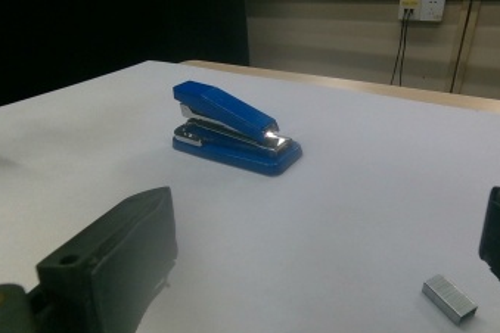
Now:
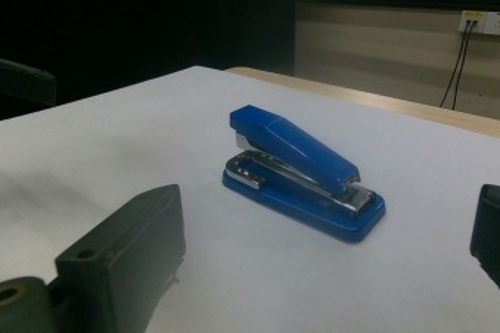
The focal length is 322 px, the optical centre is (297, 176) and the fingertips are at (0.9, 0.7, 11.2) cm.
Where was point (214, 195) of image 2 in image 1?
[165, 156]
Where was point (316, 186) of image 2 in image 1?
[246, 137]
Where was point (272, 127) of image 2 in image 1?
[207, 95]
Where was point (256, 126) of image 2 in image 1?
[195, 96]
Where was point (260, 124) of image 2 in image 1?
[198, 94]
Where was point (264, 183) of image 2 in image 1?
[206, 141]
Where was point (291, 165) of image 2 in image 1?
[224, 123]
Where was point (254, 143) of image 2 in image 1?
[195, 110]
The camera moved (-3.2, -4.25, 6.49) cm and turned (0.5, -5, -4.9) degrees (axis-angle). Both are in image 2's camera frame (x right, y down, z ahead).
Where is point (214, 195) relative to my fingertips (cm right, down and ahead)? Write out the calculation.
In image 1: (165, 156)
Lens distortion: small
Corrected for the turn = (165, 156) rotated by (-0.5, 5, 4.9) degrees = (199, 150)
Parallax in y = 150 - 195 = -45 px
Pixels from centre = 150 - 176 = -26 px
Depth = (focal length * move down - pixels from centre * move ahead) / parallax = (322 * (-4.25) - (-26) * 6.49) / (-45) = (-1368.5 - (-168.74)) / (-45) = -1199.76 / (-45) = 26.7 cm
Right of the camera = (x - centre x) * depth / focal length = (214 - 297) * 26.7 / 322 = -6.9 cm
Down from the camera = (y - centre y) * depth / focal length = (195 - 176) * 26.7 / 322 = 1.6 cm
From the fingertips = (right, down, depth) - fingertips = (-6.9, 1.6, 26.7) - (0.9, 0.7, 11.2) = (-7.8, 0.9, 15.5) cm
Between the fingers? no
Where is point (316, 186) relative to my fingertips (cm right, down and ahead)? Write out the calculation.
In image 1: (246, 137)
Lens distortion: small
Corrected for the turn = (246, 137) rotated by (-0.5, 5, 4.9) degrees = (278, 137)
Parallax in y = 137 - 186 = -49 px
Pixels from centre = 137 - 176 = -39 px
Depth = (focal length * move down - pixels from centre * move ahead) / parallax = (322 * (-4.25) - (-39) * 6.49) / (-49) = (-1368.5 - (-253.11)) / (-49) = -1115.39 / (-49) = 22.8 cm
Right of the camera = (x - centre x) * depth / focal length = (316 - 297) * 22.8 / 322 = 1.3 cm
Down from the camera = (y - centre y) * depth / focal length = (186 - 176) * 22.8 / 322 = 0.7 cm
From the fingertips = (right, down, depth) - fingertips = (1.3, 0.7, 22.8) - (0.9, 0.7, 11.2) = (0.4, 0.0, 11.6) cm
Between the fingers? no
